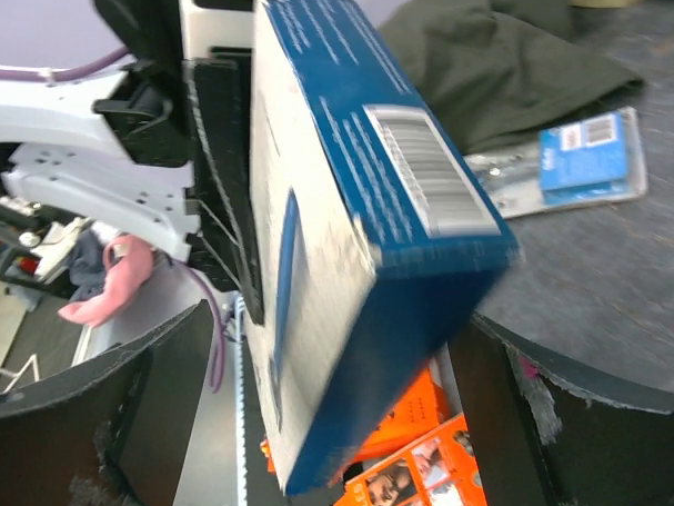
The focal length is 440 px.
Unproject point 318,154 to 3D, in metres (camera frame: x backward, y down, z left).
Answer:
(-0.094, -0.021, 0.004)

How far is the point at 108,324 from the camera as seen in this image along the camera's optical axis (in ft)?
2.862

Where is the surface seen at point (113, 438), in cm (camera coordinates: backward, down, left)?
(-8.2, 3.5, 4.3)

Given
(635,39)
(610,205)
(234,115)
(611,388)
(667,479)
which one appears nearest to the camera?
(667,479)

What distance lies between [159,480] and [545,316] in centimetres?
33.2

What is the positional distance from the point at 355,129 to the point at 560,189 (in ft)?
1.174

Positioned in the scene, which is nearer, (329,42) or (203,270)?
(329,42)

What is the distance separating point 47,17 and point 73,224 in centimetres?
75.6

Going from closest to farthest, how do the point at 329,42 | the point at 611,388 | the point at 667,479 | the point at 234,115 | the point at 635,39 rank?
the point at 667,479 → the point at 611,388 → the point at 329,42 → the point at 234,115 → the point at 635,39

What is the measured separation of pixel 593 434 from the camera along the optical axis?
0.215 ft

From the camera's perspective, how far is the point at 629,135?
395mm

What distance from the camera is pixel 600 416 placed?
0.210ft

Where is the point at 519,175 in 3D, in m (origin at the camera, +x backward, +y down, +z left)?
(-0.444, -0.080, -0.187)

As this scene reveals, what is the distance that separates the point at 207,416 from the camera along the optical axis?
0.537 metres

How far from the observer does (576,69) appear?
420 millimetres

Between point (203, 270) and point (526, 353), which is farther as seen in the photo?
point (203, 270)

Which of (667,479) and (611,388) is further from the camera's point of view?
(611,388)

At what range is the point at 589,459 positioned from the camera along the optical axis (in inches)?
2.64

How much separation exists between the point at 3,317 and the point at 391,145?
3599 millimetres

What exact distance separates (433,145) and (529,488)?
0.075 m

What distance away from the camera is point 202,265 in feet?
1.573

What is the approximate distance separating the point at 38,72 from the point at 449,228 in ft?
1.322

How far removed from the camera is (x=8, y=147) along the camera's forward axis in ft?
1.393
